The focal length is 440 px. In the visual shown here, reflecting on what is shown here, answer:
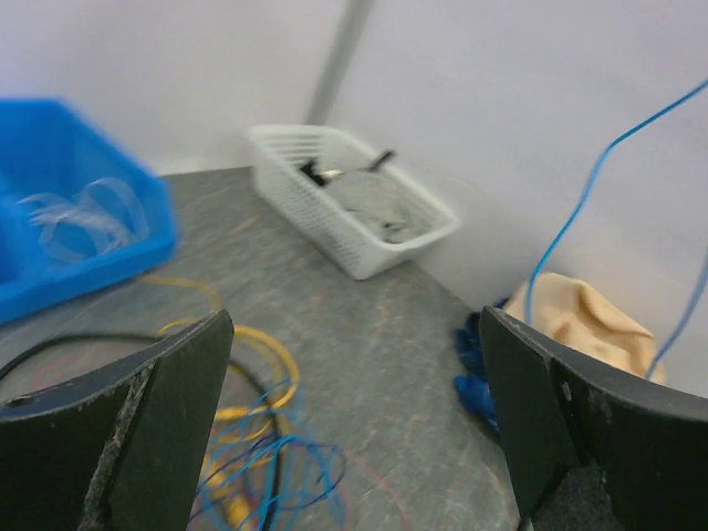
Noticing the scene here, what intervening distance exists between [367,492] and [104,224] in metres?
0.453

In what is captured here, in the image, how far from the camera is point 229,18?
2.111ft

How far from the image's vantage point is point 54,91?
21.10 inches

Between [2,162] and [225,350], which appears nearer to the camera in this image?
[225,350]

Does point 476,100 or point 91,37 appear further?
point 476,100

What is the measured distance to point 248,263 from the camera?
24.59 inches

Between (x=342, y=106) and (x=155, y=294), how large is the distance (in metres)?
0.568

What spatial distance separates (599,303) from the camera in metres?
0.604

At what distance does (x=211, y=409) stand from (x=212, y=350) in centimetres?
1.8

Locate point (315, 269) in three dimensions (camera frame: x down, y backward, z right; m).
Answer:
(0.004, -0.682, -0.070)

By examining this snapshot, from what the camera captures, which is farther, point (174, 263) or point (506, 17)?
point (506, 17)

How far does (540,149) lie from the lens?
0.696 m

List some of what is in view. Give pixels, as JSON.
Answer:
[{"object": "blue cable", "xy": [572, 220]}]

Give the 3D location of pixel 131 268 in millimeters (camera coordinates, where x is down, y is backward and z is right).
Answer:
(2, -484, -258)

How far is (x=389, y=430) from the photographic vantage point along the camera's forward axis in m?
0.501

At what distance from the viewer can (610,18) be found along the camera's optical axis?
0.600 meters

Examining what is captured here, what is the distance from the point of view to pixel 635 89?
23.74 inches

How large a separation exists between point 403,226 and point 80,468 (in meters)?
0.721
